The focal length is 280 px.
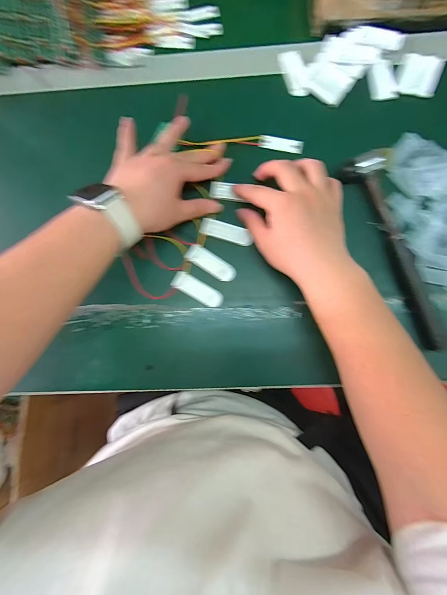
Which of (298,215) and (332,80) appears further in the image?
(332,80)

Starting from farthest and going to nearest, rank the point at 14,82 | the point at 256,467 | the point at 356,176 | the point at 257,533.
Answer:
the point at 14,82, the point at 356,176, the point at 256,467, the point at 257,533

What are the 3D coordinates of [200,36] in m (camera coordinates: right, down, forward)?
(-0.031, -0.359, 0.386)

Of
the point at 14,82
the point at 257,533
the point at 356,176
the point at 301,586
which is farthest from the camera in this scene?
the point at 14,82

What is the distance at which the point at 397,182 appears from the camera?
0.337 metres

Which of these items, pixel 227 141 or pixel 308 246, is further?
pixel 227 141

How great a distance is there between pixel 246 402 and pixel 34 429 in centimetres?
46.3

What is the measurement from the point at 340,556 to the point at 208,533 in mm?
133

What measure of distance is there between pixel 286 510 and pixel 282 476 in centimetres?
2.7

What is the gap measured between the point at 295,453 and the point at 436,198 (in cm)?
33.4

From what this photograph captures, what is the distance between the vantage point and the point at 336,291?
0.858 ft

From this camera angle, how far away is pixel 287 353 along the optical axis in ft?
1.095

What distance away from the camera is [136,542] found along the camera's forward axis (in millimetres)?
170

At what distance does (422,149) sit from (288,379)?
0.320 meters

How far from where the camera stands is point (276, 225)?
0.950 ft

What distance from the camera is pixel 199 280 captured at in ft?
1.115

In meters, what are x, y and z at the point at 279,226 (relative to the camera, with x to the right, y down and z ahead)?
(0.057, -0.073, 0.288)

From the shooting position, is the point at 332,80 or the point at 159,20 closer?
the point at 332,80

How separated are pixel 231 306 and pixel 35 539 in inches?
9.86

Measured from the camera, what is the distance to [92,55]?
37.0 cm

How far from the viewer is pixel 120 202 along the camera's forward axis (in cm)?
26.5

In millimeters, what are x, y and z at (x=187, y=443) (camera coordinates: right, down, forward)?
(-36, 144, 277)

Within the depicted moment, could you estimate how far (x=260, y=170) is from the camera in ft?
1.090
